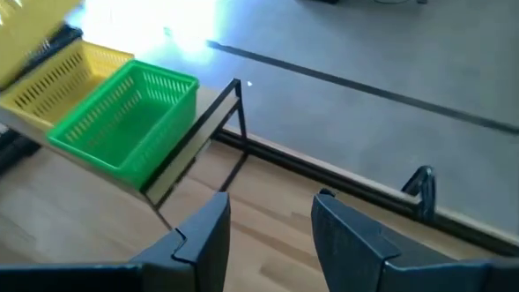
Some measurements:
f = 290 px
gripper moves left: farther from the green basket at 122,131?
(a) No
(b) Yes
a

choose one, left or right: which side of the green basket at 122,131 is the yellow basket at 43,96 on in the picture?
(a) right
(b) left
b

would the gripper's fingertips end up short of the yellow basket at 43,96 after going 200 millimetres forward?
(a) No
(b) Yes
b

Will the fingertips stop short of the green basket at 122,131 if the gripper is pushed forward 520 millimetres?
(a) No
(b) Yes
a

